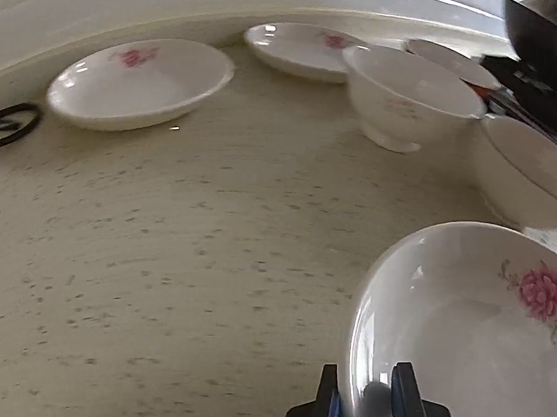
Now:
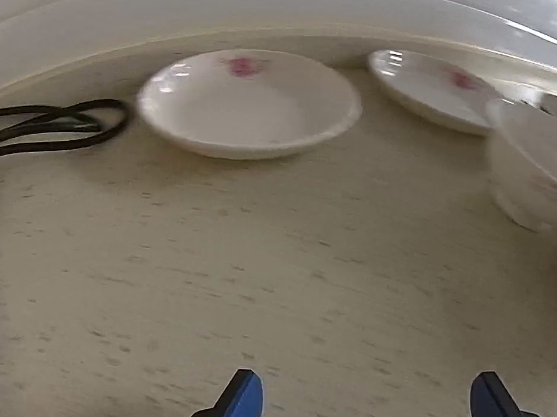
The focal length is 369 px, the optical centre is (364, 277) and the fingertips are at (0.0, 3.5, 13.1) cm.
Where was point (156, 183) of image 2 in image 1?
[66, 160]
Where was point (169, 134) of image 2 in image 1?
[73, 117]
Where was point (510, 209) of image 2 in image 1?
[379, 137]
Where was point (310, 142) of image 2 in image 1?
[189, 103]
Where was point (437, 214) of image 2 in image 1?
[307, 148]
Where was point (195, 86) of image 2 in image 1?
[93, 79]
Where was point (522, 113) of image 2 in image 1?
[381, 54]
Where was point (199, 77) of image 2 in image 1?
[97, 71]
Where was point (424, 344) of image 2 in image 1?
[295, 246]
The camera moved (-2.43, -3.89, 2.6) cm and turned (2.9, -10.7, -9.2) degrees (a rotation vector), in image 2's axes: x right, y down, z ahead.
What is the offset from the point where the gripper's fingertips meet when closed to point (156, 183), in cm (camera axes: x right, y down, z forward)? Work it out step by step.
Same point in image 1: (66, 160)
Lens distortion: too large to triangulate
Depth ≈ 17.9 cm
Right of the camera ≈ -11.7 cm
Down from the camera ≈ -5.3 cm
Offset = (right, down, depth) − fingertips = (-11.7, -5.3, 17.9) − (0.0, 3.5, 13.1) = (-11.7, -8.8, 4.8) cm
Would closing now pinch that exact spot? no
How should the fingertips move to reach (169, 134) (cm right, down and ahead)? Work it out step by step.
Same point in image 1: (73, 117)
Lens distortion: too large to triangulate
Depth ≈ 17.0 cm
Right of the camera ≈ -10.7 cm
Down from the camera ≈ -7.8 cm
Offset = (right, down, depth) − fingertips = (-10.7, -7.8, 17.0) − (0.0, 3.5, 13.1) = (-10.7, -11.3, 3.9) cm
Would closing now pinch that exact spot? no
